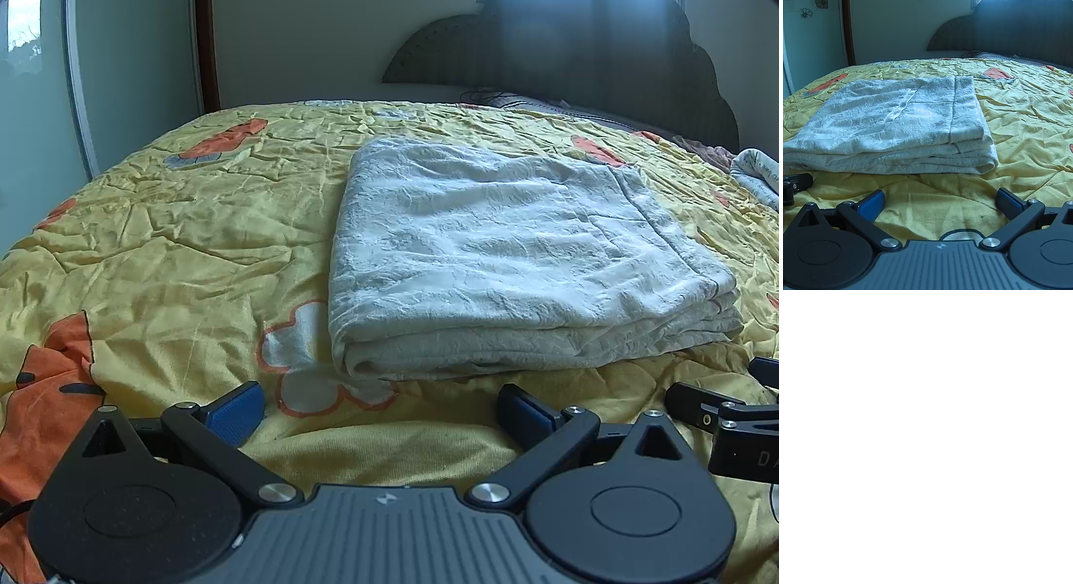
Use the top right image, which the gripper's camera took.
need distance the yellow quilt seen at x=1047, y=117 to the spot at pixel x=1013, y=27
roughly 135.9 centimeters
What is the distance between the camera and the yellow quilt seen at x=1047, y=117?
It's roughly 24.2 centimeters from the lens.
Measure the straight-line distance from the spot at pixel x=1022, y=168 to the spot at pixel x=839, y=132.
21.0 centimeters
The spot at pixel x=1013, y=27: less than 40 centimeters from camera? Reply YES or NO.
NO
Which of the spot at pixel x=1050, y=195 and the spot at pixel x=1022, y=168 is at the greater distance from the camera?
Looks like the spot at pixel x=1022, y=168.
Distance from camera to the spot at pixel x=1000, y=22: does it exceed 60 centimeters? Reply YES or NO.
YES
